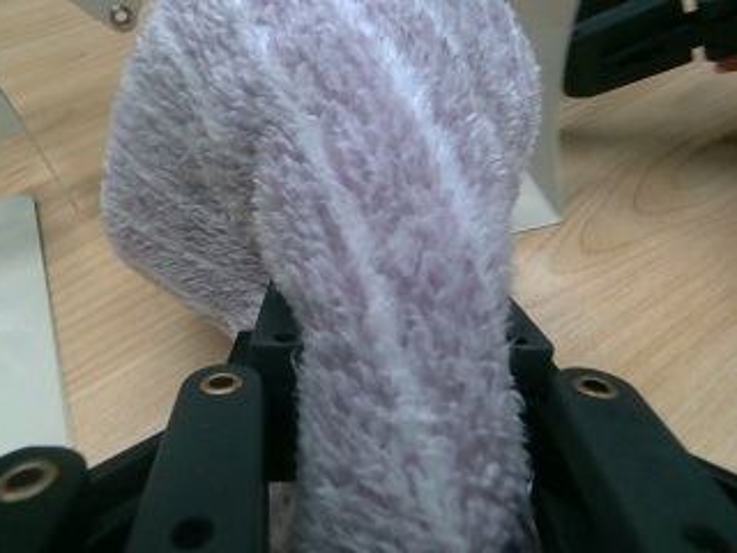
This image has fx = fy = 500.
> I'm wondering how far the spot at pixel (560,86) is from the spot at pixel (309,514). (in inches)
6.5 inches
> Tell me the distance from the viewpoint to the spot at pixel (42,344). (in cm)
15.6 centimeters
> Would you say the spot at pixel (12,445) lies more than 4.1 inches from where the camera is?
yes
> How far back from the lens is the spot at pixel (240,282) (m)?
0.118 meters
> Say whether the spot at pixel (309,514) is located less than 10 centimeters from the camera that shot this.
yes
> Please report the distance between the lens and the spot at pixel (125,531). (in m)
0.061 meters
